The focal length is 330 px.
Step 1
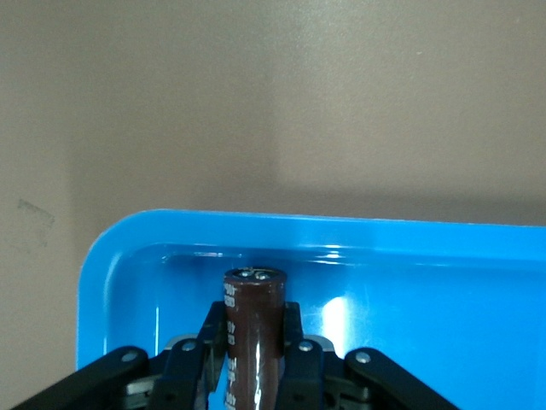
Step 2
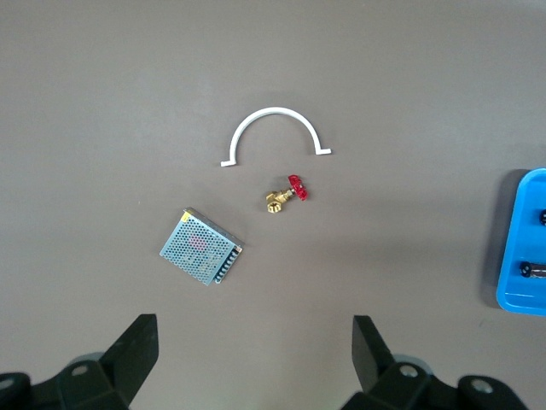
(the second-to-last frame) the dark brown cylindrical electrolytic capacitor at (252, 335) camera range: 14.0cm
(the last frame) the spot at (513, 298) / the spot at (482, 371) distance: 16.3cm
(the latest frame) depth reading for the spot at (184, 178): 63.3cm
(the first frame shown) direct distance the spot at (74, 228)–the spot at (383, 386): 15.6cm
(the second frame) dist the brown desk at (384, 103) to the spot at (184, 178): 39.4cm
